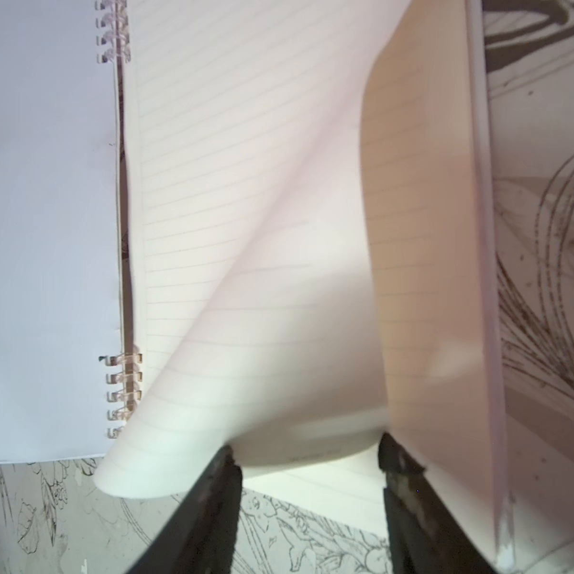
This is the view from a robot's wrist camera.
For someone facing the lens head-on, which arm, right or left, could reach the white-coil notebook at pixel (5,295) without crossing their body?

right

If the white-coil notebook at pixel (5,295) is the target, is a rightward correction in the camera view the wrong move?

yes

